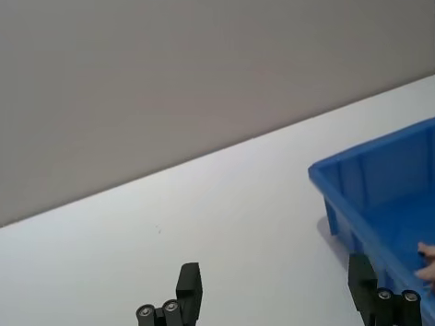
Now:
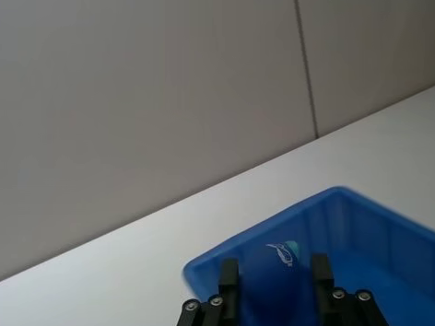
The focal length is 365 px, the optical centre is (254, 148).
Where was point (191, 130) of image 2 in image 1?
[309, 56]
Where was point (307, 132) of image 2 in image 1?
[428, 65]
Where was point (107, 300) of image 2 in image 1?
[233, 198]
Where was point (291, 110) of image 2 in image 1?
[413, 41]
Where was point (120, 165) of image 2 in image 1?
[243, 85]
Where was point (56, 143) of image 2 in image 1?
[191, 61]
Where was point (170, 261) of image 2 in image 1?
[286, 172]
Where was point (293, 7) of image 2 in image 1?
out of view
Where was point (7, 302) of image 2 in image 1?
[154, 191]
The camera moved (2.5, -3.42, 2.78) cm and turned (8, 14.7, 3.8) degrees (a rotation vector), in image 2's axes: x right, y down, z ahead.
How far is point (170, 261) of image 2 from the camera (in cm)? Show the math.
Match in image 1: (286, 172)
Lens distortion: small
Corrected for the turn = (286, 172) rotated by (-8, -14.7, -3.8) degrees = (195, 226)
Parallax in y = 226 - 261 = -35 px
Pixels from centre = 226 - 148 = 78 px
Depth = (focal length × move down - pixels from centre × move ahead) / parallax = (365 × (-3.42) - 78 × 2.78) / (-35) = (-1248.3 - 216.84) / (-35) = -1465.14 / (-35) = 41.9 cm
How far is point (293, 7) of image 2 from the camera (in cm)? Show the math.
Match in image 1: out of view, so can't triangulate
Depth ≈ 56.6 cm
